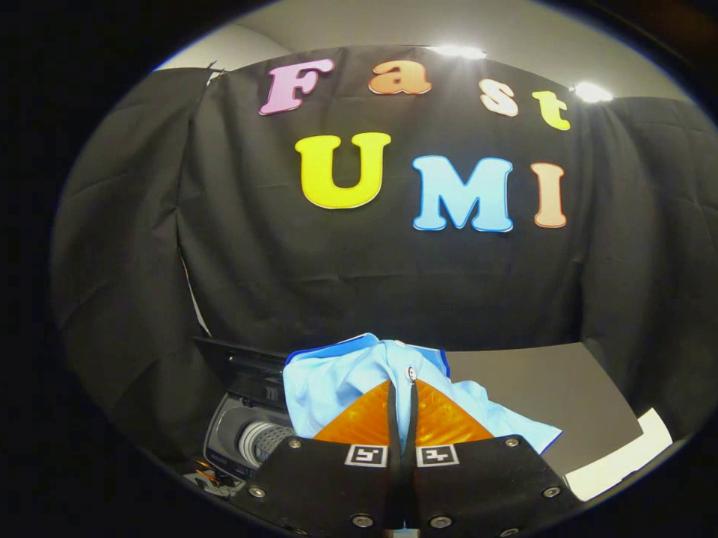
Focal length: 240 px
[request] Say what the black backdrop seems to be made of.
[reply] Fabric
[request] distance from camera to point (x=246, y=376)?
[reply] 18.0 inches
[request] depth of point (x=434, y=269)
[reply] 32.7 inches
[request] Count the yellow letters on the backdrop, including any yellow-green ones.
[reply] Two
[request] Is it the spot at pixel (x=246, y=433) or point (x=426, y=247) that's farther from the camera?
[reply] point (x=426, y=247)
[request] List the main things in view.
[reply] A black curtain with colourful letters, a light blue cloth, a gripper with orange fingers, an open dark case and a grey-brown surface are in view.
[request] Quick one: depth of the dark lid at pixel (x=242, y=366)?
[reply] 16.8 inches
